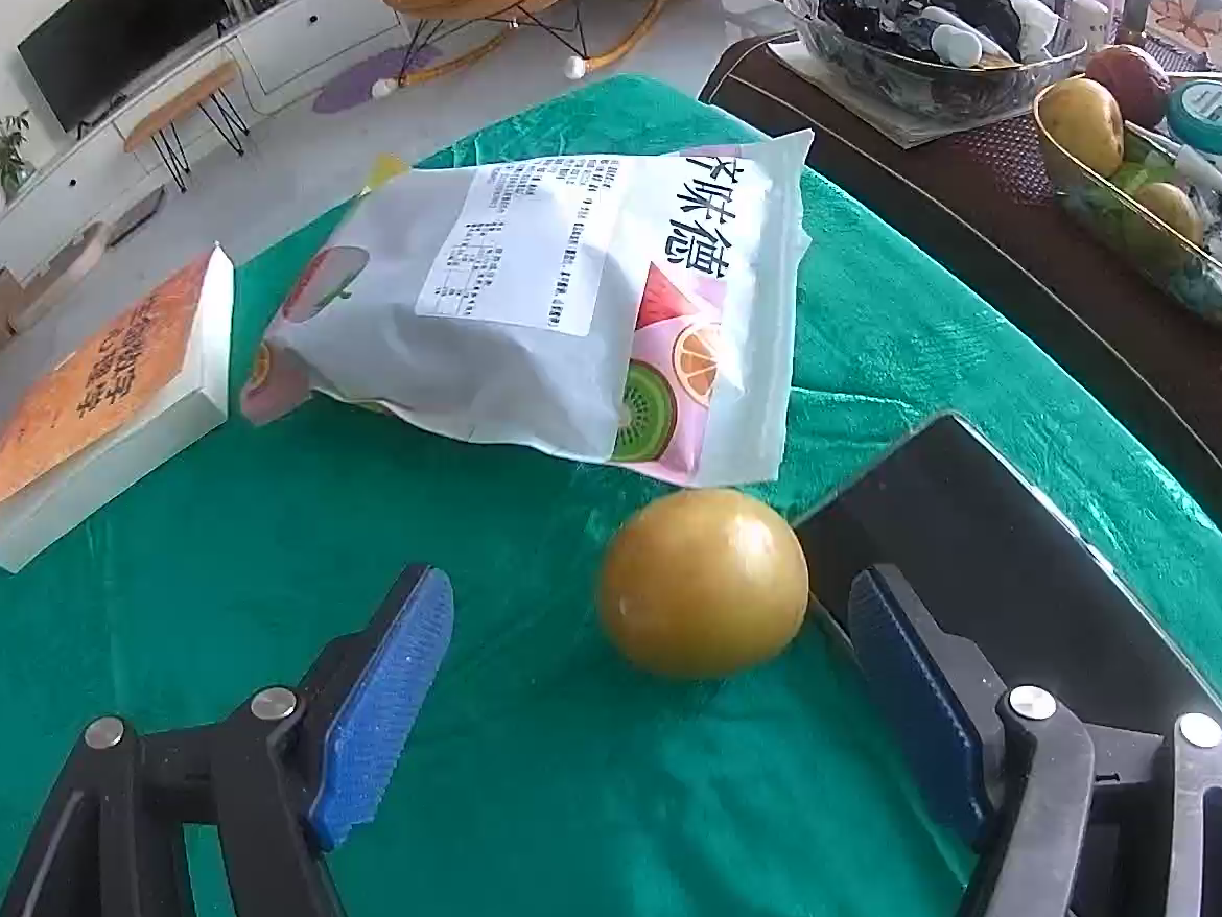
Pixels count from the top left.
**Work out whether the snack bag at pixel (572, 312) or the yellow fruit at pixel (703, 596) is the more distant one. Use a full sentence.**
Between the snack bag at pixel (572, 312) and the yellow fruit at pixel (703, 596), the one lying at greater depth is the snack bag.

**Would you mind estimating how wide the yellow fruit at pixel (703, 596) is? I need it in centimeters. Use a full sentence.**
Measured across, the yellow fruit at pixel (703, 596) comes to 4.9 cm.

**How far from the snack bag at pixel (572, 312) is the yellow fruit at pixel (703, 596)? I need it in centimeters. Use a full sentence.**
distance from the yellow fruit at pixel (703, 596) to the snack bag at pixel (572, 312) is roughly 10.1 cm

